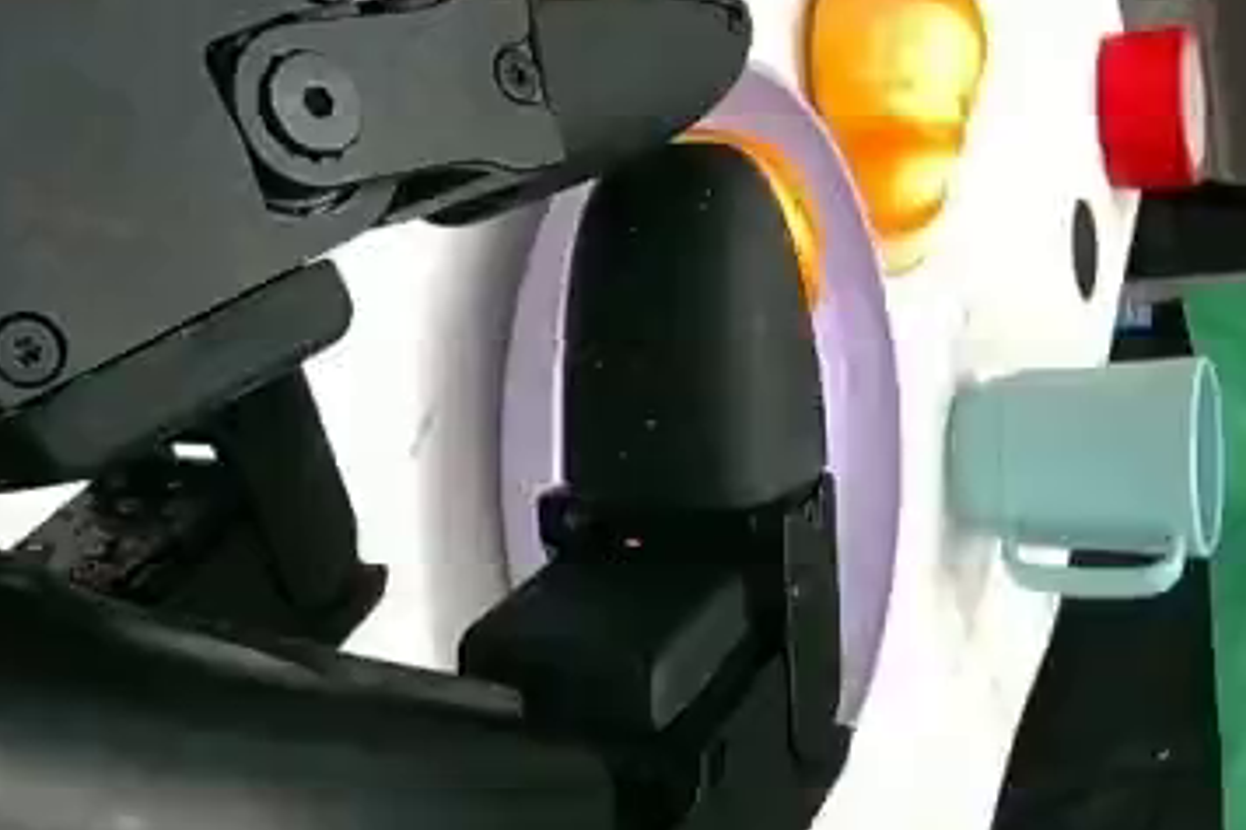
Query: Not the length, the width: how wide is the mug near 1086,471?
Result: 0.111 metres.
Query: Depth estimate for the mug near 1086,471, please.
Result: 0.521 metres.
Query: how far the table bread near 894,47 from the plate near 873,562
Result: 0.159 metres.
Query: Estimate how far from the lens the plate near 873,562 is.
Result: 0.407 metres.
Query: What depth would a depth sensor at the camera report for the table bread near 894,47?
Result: 0.422 metres.
